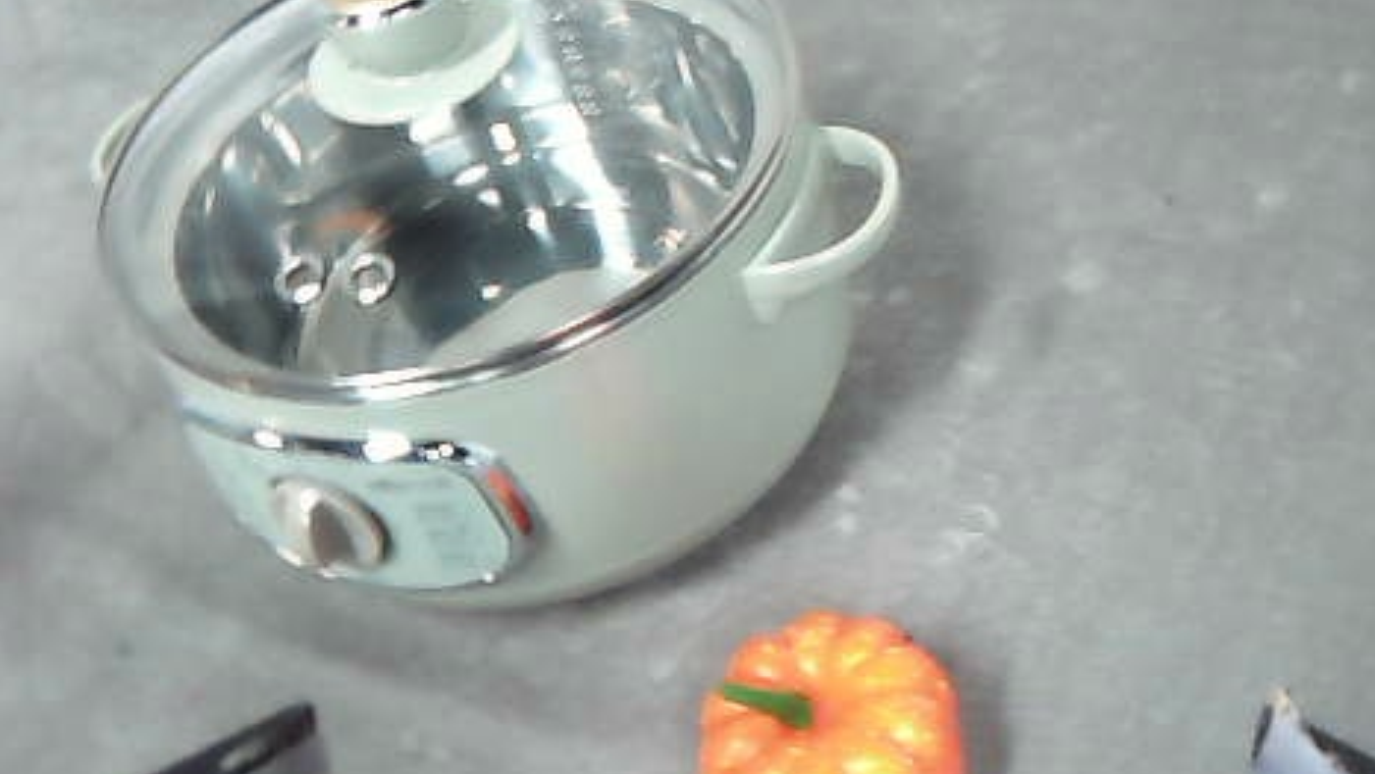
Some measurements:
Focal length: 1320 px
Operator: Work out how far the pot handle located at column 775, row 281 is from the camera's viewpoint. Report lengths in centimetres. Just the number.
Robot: 40.8
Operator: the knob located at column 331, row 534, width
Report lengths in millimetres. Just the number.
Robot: 35
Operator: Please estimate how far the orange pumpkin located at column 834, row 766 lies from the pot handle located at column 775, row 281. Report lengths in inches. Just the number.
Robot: 5.8
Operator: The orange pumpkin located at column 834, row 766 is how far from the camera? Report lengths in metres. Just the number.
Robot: 0.382
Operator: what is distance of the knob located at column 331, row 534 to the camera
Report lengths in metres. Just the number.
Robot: 0.416
